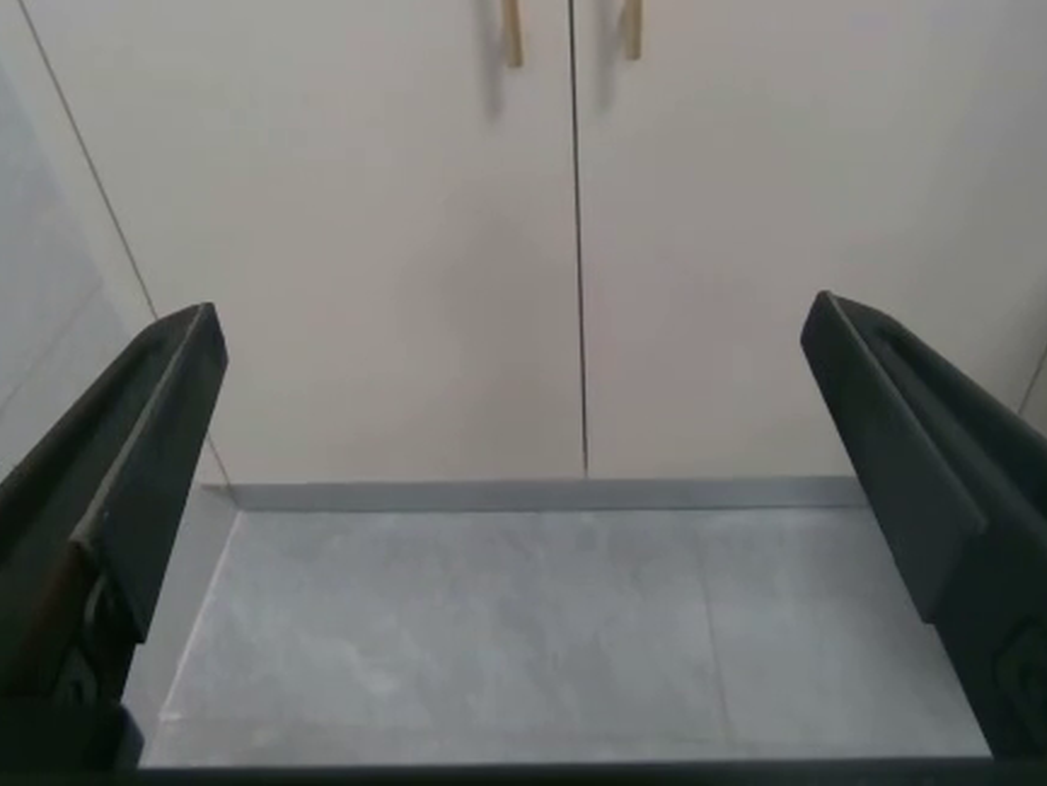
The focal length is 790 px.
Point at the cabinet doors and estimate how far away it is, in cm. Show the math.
Location: (414, 206)
Edge pixels: (112, 202), (576, 187)
Size in the image = √((576 - 112)² + (202 - 187)²) = 464 px
Real size ≈ 39.8 cm
Depth = focal length × real size / size in the image = 790 × 39.8 / 464 = 67.8 cm
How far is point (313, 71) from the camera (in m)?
0.597
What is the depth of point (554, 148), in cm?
62.8
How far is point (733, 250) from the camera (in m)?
0.674
